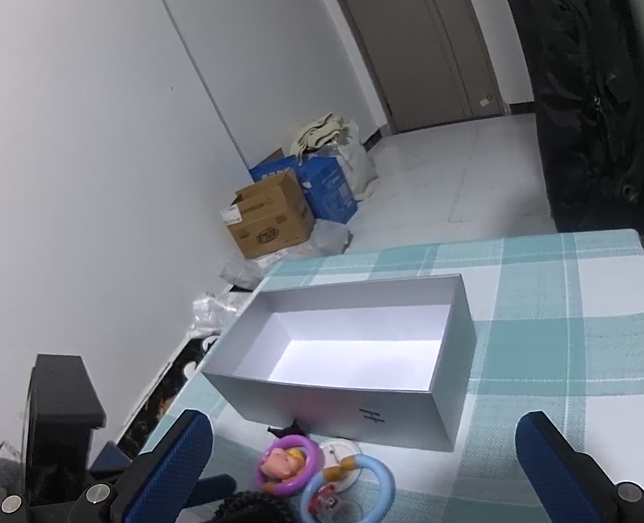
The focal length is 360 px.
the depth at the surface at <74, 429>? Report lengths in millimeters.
Estimated at 103 millimeters.
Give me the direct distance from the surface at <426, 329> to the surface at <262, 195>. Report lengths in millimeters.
Roughly 1027 millimeters in a straight line.
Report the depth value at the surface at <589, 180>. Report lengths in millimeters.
That's 368 millimeters.
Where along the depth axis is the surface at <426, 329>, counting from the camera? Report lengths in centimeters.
Close to 26.6 centimeters.
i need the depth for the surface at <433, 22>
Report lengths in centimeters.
That's 194.4 centimeters.
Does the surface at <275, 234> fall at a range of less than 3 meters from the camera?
Yes
